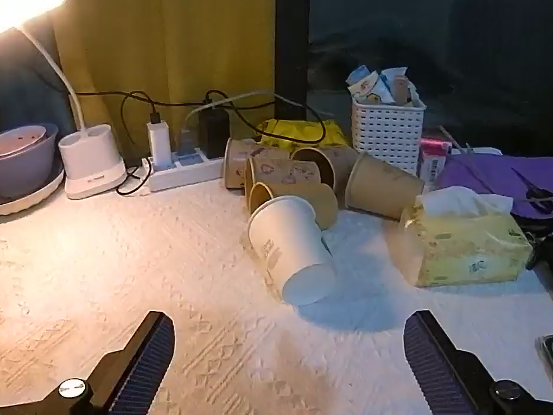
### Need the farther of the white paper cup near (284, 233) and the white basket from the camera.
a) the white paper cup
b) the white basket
b

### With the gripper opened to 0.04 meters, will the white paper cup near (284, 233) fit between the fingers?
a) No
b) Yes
a

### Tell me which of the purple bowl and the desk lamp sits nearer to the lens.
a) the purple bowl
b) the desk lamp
a

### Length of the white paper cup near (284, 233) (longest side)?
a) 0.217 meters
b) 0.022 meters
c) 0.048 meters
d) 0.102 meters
d

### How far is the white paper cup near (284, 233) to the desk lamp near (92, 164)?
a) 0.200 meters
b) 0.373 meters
b

